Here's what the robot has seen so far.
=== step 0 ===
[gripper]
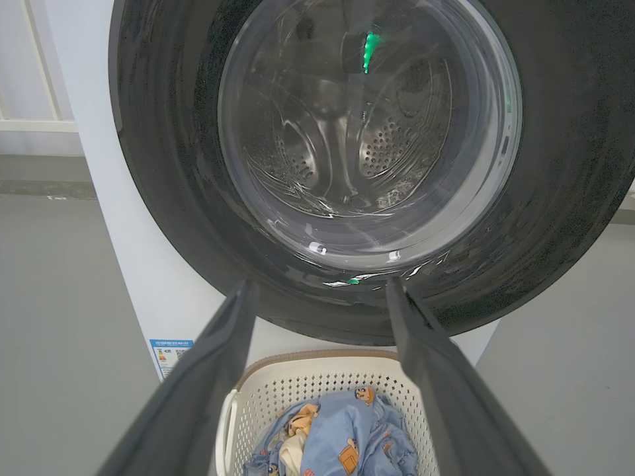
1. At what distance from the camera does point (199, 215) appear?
Around 37.0 cm
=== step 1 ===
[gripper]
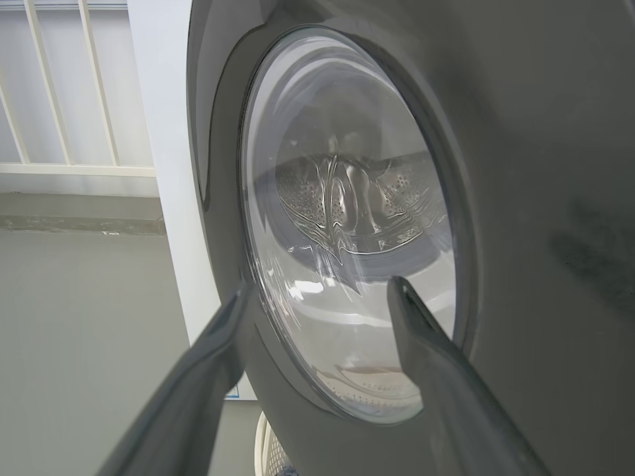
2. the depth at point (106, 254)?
Around 110.8 cm
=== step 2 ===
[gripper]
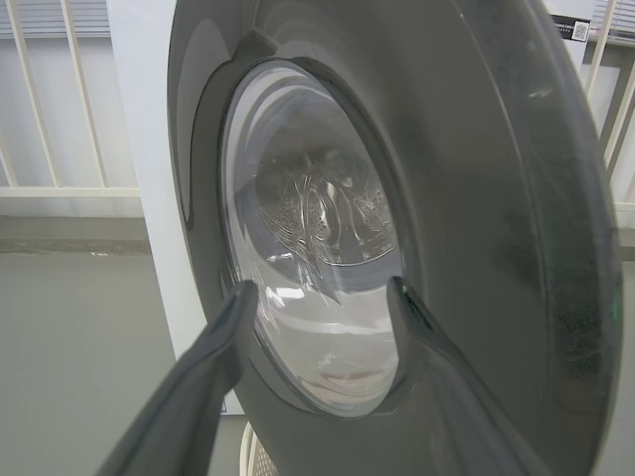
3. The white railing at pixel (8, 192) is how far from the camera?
Around 120.4 cm
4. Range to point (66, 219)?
Around 136.5 cm
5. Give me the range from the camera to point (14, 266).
Around 115.3 cm
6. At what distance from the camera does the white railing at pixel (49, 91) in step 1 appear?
Around 106.2 cm
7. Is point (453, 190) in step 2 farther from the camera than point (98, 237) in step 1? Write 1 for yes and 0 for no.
0
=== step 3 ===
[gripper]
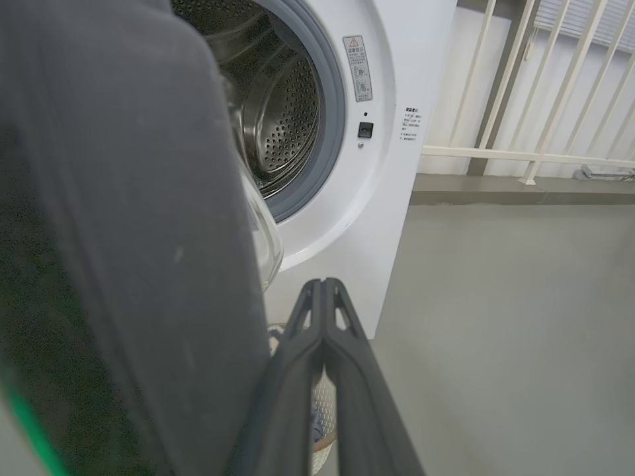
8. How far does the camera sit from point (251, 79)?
Around 63.8 cm
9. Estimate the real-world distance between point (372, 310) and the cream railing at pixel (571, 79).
Around 136.2 cm
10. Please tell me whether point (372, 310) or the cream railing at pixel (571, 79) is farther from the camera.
The cream railing at pixel (571, 79)
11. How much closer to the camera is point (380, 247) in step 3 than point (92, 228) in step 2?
72.9 cm
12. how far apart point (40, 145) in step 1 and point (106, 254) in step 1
Around 50.5 cm
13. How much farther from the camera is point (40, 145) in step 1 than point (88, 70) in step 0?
87.6 cm
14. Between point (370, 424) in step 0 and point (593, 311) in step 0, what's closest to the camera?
Point (370, 424) in step 0
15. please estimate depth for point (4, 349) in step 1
Around 72.9 cm
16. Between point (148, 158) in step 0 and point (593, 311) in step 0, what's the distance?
Around 105.3 cm
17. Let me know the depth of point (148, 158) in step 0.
Around 33.0 cm
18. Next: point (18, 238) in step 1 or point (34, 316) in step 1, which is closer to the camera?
Point (34, 316) in step 1
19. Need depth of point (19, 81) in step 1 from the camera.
Around 106.3 cm
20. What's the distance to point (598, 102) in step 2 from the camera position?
Around 105.0 cm
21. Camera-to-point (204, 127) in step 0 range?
Around 33.7 cm
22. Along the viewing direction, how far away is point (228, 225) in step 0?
Around 38.4 cm
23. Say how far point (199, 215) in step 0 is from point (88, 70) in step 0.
Around 17.1 cm
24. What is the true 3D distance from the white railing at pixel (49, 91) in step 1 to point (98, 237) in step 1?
Around 51.4 cm
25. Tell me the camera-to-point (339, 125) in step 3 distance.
Around 45.2 cm
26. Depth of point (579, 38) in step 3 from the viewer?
Around 117.9 cm
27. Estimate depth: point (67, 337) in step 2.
Around 83.6 cm
